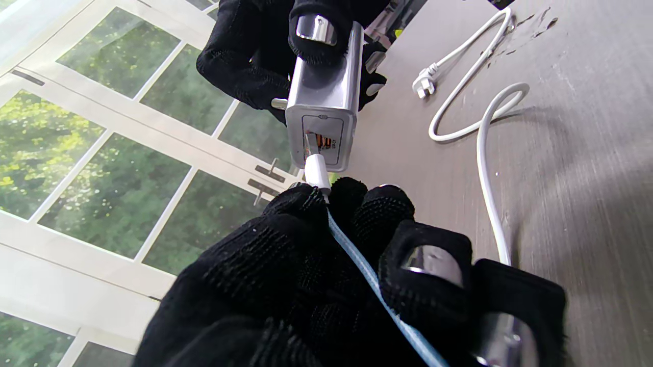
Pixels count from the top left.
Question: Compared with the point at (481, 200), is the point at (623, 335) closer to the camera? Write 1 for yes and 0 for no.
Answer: 1

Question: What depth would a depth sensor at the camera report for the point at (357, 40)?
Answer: ~116 millimeters.

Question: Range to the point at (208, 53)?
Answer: ~148 millimeters.

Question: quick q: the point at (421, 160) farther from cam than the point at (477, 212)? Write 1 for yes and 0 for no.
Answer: 1

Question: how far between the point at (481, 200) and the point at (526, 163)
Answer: ~43 millimeters.

